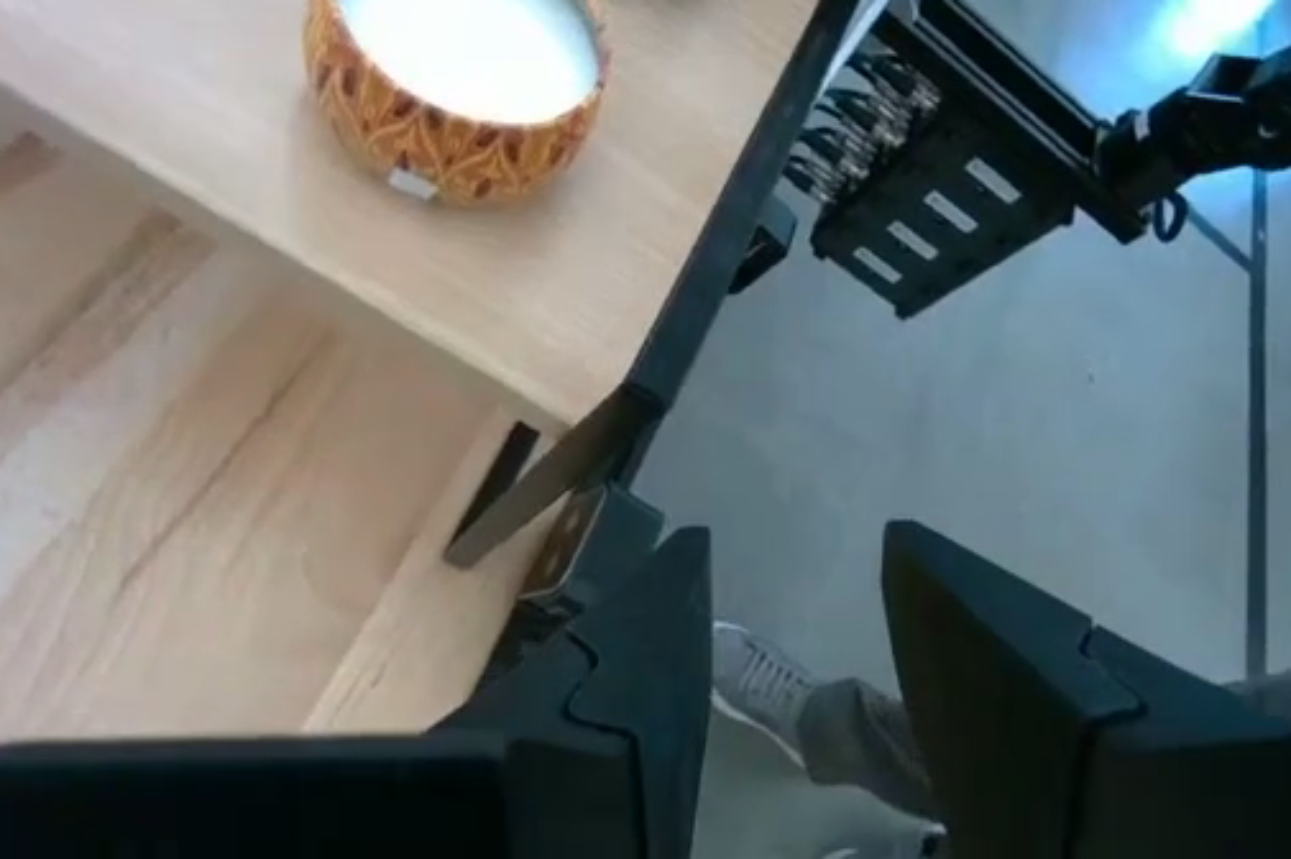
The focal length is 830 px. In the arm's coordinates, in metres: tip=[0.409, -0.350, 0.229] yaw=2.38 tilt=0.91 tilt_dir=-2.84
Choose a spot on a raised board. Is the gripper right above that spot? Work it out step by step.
Raised board: pixel (274, 182)
Going straight down, the gripper lands at: (395, 686)
Error right in the image ≈ -0.071 m
Error up in the image ≈ 0.090 m
Image right, in the arm's axes = (cos(yaw), sin(yaw)) = (cos(2.38), sin(2.38)) = (-0.724, 0.690)
Image up, in the arm's axes = (-sin(yaw), cos(yaw)) = (-0.690, -0.724)
Move = error right · image right + error up · image up = -0.071 · (-0.724, 0.690) + 0.090 · (-0.690, -0.724) = (-0.011, -0.114) m
New position = tip + move = (0.409, -0.350) + (-0.011, -0.114) = (0.398, -0.464) m
Length of the move = √((-0.011)² + (-0.114)²) = 0.115 m
Lined up (within 0.02 m)? 0.115 ≥ 0.02, so no
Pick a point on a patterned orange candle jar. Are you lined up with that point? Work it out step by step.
Patterned orange candle jar: pixel (458, 65)
Going straight down, the gripper lands at: (395, 686)
Error right in the image ≈ -0.043 m (measured in the arm's xy plane; from this camera angle, the point appears right of the landing spot)
Error up in the image ≈ 0.108 m
Image right, in the arm's axes = (cos(yaw), sin(yaw)) = (cos(2.38), sin(2.38)) = (-0.724, 0.690)
Image up, in the arm's axes = (-sin(yaw), cos(yaw)) = (-0.690, -0.724)
Move = error right · image right + error up · image up = -0.043 · (-0.724, 0.690) + 0.108 · (-0.690, -0.724) = (-0.043, -0.108) m
New position = tip + move = (0.409, -0.350) + (-0.043, -0.108) = (0.366, -0.458) m
Length of the move = √((-0.043)² + (-0.108)²) = 0.116 m
Lined up (within 0.02 m)? 0.116 ≥ 0.02, so no
